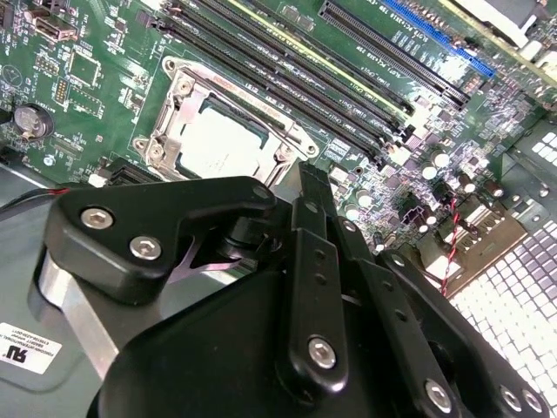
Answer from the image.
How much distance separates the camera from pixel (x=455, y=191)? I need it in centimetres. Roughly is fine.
21 centimetres
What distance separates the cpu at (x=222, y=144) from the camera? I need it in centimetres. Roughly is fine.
20 centimetres
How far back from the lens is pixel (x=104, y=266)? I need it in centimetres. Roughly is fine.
7 centimetres
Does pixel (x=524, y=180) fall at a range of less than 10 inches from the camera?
yes
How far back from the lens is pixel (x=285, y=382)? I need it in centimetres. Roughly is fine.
6 centimetres
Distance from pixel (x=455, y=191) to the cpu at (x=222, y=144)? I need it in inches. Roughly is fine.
6 inches
